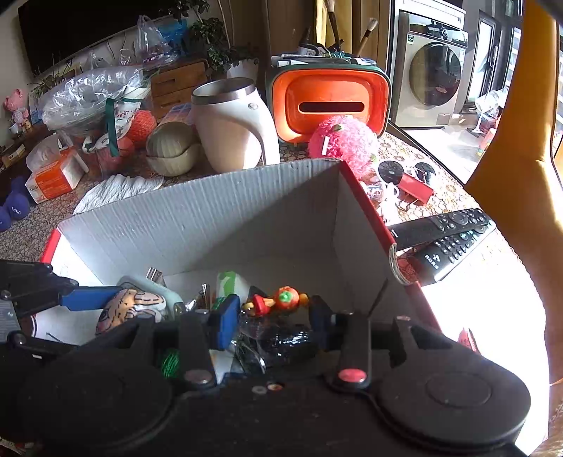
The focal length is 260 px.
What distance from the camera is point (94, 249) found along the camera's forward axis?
8.61 inches

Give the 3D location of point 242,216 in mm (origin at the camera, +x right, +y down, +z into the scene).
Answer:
(-29, -21, 231)

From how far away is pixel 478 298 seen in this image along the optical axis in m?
0.220

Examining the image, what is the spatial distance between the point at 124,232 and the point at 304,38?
4.888 feet

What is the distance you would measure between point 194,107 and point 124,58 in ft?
4.818

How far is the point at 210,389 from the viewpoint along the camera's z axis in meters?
0.052

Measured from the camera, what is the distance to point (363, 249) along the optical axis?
0.191 m

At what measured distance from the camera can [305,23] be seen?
107.3cm

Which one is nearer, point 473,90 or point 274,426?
point 274,426

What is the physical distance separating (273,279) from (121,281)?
0.144m

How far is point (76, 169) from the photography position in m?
0.426

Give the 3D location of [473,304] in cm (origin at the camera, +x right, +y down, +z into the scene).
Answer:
(21.2, 6.9, 21.6)

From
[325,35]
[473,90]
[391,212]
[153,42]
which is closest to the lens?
[391,212]

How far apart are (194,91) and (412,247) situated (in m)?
0.337

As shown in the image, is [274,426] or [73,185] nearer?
[274,426]

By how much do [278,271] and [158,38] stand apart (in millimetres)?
1687

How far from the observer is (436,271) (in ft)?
0.761

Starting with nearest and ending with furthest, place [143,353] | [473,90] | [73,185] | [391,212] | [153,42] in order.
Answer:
1. [143,353]
2. [391,212]
3. [73,185]
4. [153,42]
5. [473,90]

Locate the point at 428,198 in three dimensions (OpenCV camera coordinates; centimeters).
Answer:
(20.3, -5.6, 30.5)

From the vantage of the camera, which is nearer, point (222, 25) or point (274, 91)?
point (274, 91)

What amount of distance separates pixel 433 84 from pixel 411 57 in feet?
1.020

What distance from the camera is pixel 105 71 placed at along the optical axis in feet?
1.073

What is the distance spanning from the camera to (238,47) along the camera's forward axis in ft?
4.121
